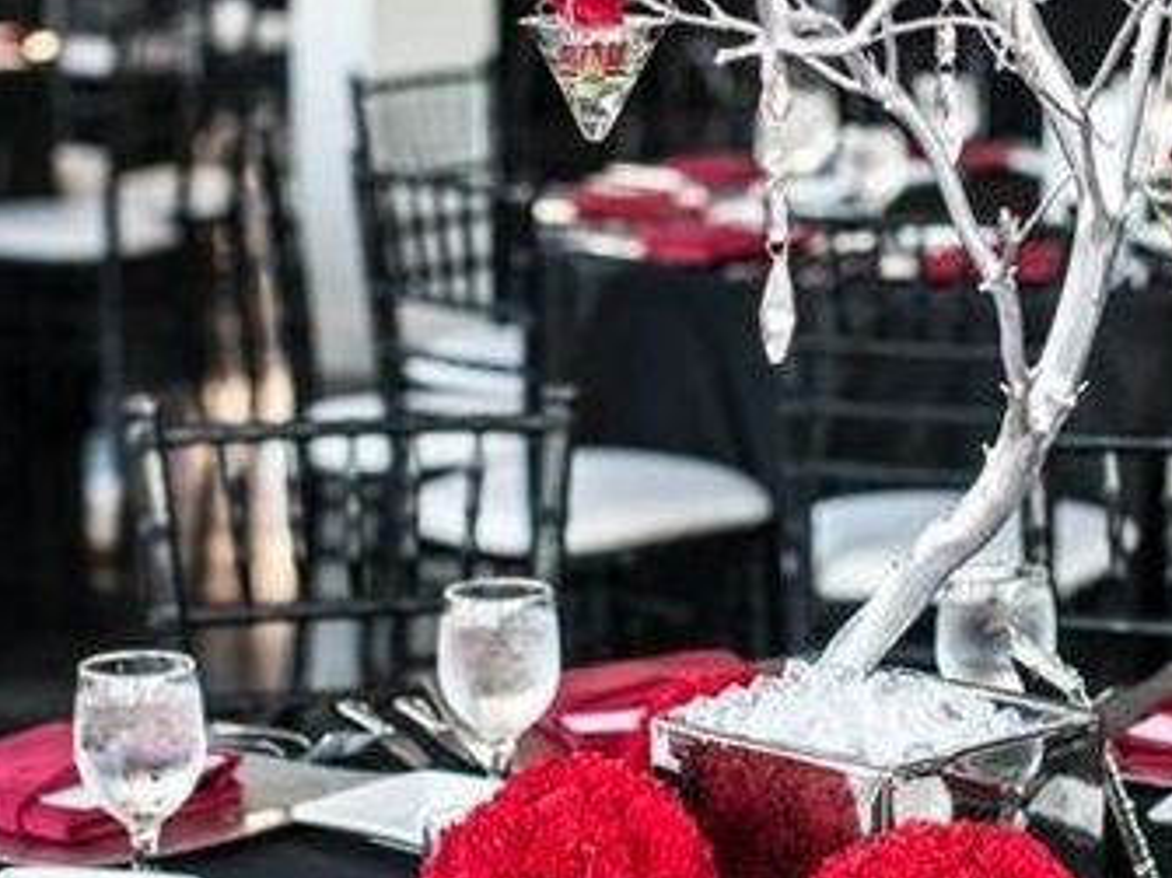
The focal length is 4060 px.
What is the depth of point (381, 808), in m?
3.008
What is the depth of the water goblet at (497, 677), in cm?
295.9
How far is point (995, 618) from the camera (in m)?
2.943
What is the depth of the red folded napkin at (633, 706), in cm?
317.0
